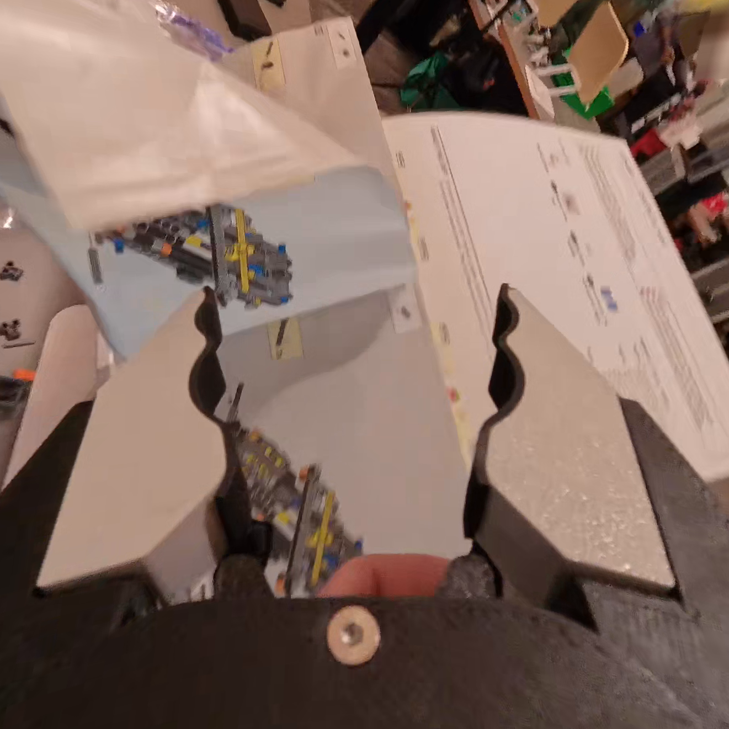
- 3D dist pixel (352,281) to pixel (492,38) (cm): 233.1
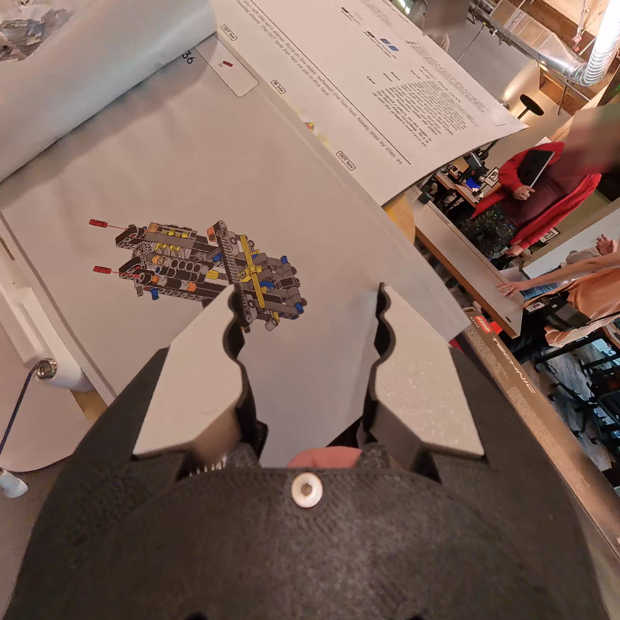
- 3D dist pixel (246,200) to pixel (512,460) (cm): 16.4
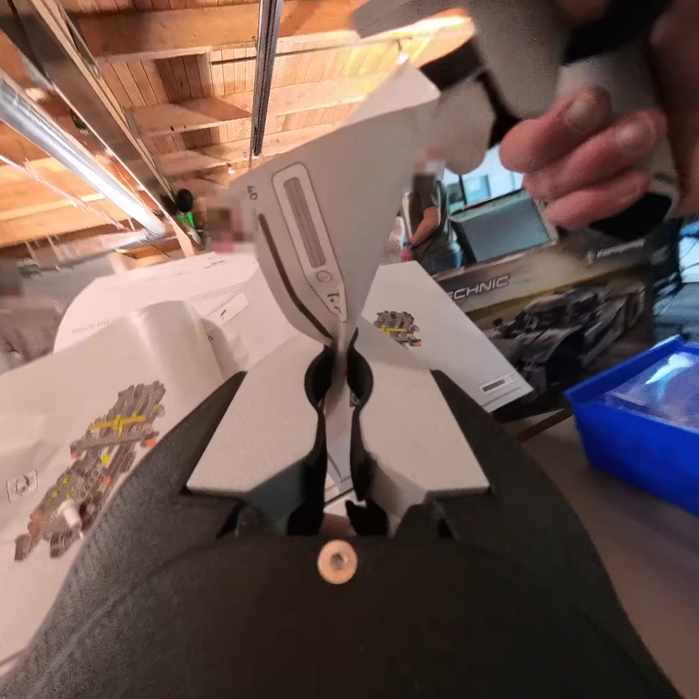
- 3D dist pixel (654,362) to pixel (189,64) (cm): 447.8
